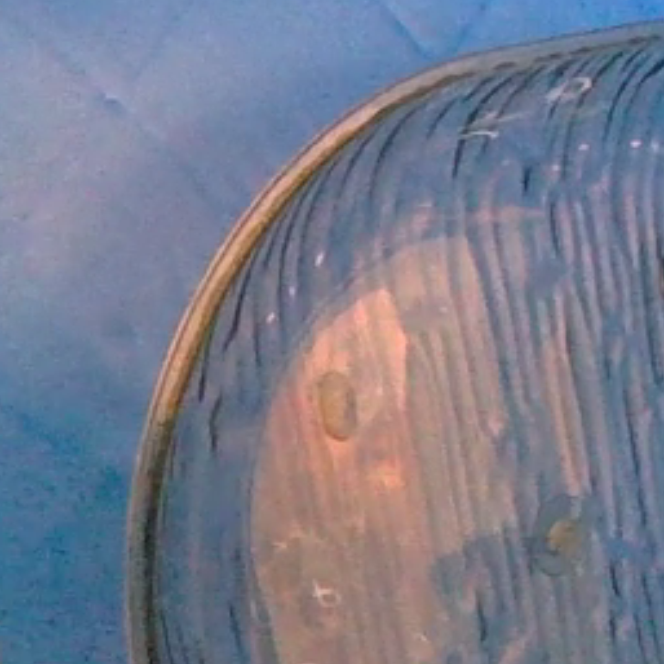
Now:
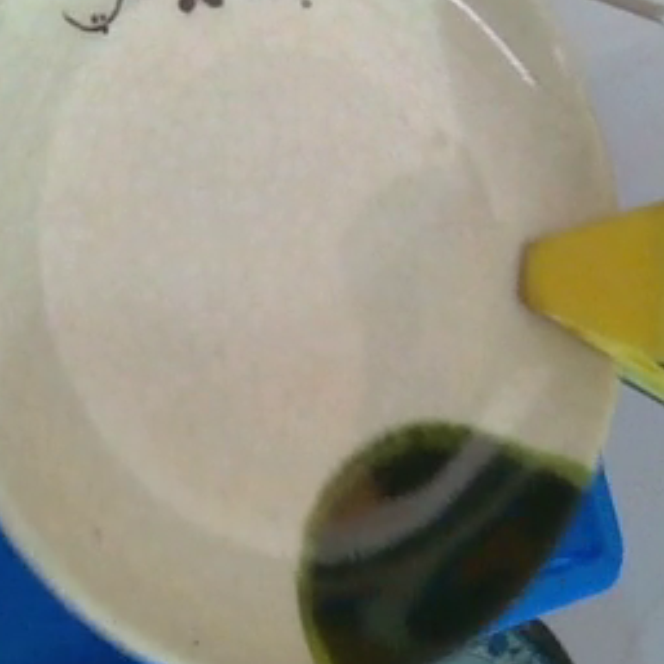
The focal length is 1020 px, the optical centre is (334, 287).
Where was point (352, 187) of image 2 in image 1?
out of view
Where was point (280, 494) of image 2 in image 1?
out of view
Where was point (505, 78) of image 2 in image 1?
out of view
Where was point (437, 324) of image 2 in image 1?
out of view
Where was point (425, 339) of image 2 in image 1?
out of view
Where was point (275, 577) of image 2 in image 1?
out of view
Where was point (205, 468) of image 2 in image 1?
out of view
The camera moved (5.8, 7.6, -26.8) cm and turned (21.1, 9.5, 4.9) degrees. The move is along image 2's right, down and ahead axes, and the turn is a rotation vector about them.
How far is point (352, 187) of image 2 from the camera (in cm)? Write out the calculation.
Match in image 1: out of view, so can't triangulate
Depth by eye ≈ 20.0 cm
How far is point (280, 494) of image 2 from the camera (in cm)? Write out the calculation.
Match in image 1: out of view, so can't triangulate
Depth by eye ≈ 17.9 cm
